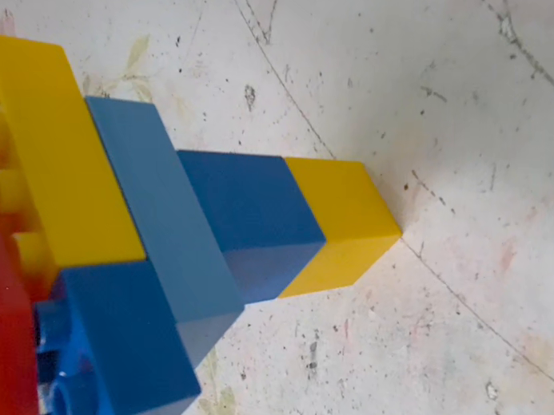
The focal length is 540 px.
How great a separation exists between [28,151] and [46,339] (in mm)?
41

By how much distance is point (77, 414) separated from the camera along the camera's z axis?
102 millimetres

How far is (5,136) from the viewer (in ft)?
0.430

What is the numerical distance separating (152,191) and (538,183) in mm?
106

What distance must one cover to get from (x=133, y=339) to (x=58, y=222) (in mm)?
29

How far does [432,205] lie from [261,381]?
0.122 meters

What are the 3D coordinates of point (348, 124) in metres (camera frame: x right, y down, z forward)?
(0.028, -0.028, 0.206)

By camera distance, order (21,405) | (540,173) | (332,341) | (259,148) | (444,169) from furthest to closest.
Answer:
(259,148)
(332,341)
(444,169)
(540,173)
(21,405)

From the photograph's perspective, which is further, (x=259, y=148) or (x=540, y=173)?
(x=259, y=148)

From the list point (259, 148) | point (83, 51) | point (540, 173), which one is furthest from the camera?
point (83, 51)

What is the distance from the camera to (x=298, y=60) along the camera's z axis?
22.7cm

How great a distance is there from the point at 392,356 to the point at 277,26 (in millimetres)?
135

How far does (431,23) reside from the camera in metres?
0.179

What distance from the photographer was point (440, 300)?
0.174m

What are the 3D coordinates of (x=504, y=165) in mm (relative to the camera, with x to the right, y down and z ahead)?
(69, -11, 158)

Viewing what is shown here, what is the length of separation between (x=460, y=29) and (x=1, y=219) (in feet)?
0.448

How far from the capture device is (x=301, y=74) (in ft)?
0.738

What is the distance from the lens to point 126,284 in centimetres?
11.7

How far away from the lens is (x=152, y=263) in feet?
0.403

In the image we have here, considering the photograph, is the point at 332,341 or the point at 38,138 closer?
the point at 38,138

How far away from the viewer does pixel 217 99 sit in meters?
0.270

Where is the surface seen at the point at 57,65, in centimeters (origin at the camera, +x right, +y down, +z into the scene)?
(-5.4, -3.2, 14.7)
